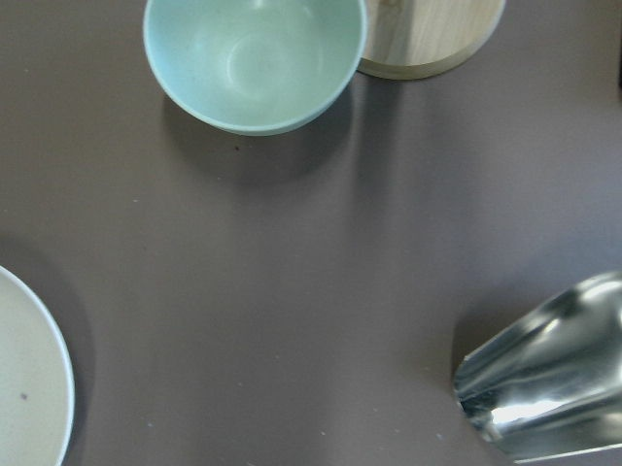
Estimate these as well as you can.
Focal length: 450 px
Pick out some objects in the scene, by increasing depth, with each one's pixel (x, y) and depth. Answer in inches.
- shiny metal cup: [548, 384]; 10.7 in
- white plate: [37, 397]; 11.8 in
- round wooden board: [408, 39]; 12.3 in
- light blue bowl: [245, 67]; 12.4 in

